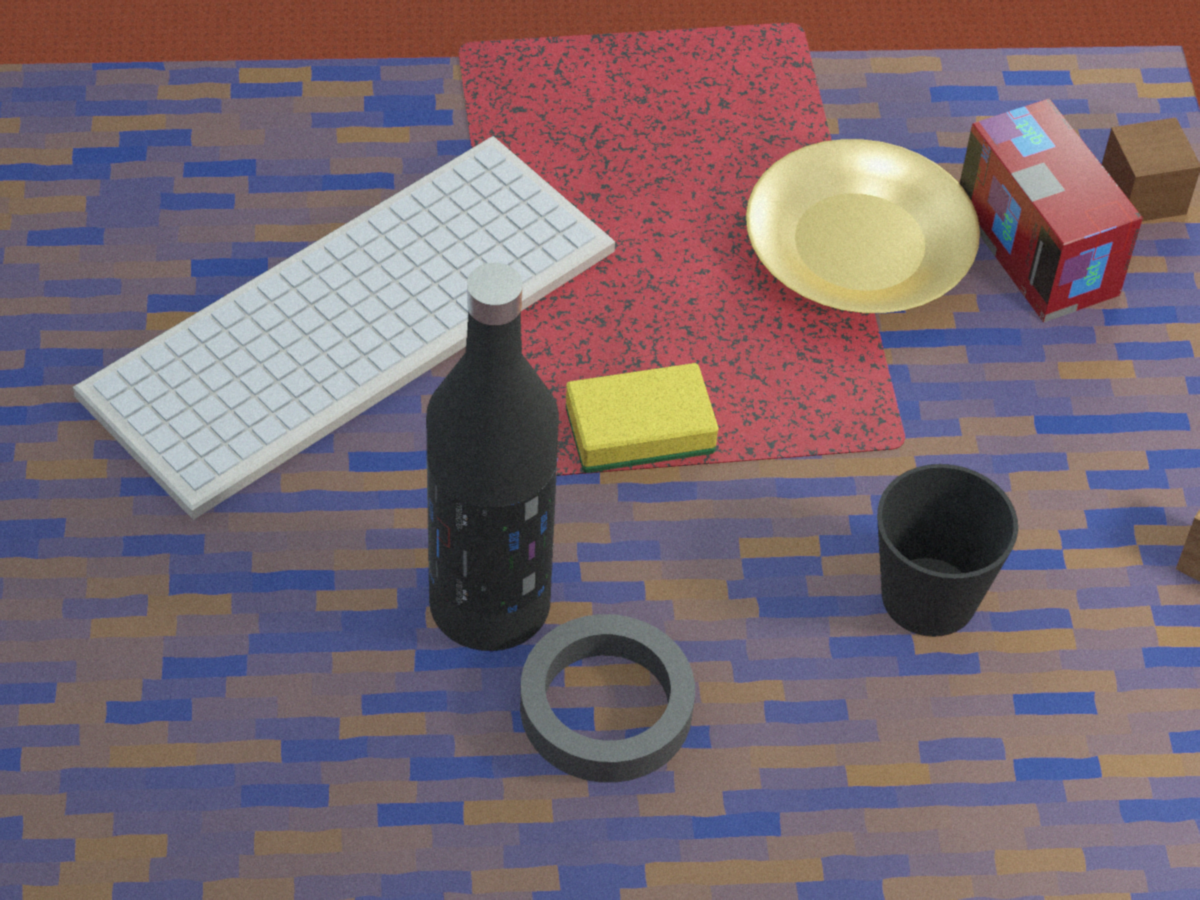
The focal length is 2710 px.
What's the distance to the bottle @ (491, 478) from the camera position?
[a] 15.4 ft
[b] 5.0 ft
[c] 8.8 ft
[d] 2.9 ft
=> [b] 5.0 ft
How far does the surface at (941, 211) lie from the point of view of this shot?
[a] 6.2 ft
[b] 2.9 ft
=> [a] 6.2 ft
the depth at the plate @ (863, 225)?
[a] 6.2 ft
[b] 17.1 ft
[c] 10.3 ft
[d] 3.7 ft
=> [a] 6.2 ft
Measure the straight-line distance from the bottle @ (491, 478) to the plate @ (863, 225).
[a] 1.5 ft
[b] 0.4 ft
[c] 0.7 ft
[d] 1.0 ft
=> [a] 1.5 ft
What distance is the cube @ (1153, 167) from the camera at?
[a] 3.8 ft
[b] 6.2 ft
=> [b] 6.2 ft
